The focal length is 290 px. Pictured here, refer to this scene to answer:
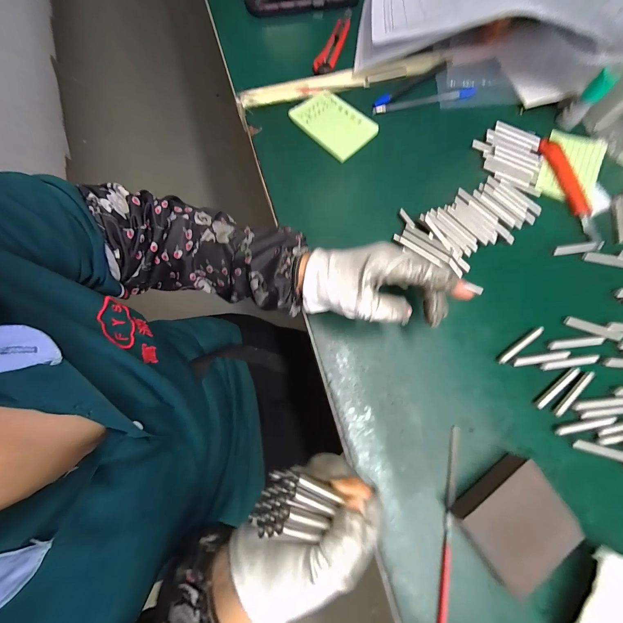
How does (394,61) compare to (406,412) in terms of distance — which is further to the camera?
(394,61)

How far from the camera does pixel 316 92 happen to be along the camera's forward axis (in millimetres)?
388

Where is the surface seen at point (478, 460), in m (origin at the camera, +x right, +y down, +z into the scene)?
(0.155, 0.138, 0.268)

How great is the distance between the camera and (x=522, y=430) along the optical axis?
0.911 ft

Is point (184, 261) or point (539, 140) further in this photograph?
point (539, 140)

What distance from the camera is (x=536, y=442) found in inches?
10.79

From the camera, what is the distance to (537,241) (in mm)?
334

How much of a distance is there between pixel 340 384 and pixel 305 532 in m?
0.13

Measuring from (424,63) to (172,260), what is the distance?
0.44m

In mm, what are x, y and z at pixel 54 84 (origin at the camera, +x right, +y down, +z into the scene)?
(-1455, -1286, 1632)

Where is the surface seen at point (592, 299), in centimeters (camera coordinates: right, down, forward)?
(31.1, -1.3, 31.8)

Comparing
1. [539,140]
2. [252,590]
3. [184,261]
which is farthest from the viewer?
[539,140]

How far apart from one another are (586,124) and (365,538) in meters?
0.54

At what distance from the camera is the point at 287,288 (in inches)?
10.38

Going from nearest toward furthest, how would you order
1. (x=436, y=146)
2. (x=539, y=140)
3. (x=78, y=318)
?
(x=78, y=318) → (x=539, y=140) → (x=436, y=146)

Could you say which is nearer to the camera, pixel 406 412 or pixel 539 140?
pixel 406 412

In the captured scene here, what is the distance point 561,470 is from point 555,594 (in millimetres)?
98

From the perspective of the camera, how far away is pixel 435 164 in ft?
1.50

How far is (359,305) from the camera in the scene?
0.763ft

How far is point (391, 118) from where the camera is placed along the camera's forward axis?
1.303 feet

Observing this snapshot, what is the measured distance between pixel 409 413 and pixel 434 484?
63mm

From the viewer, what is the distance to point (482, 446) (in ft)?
0.89

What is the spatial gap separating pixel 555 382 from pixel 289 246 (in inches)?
11.61
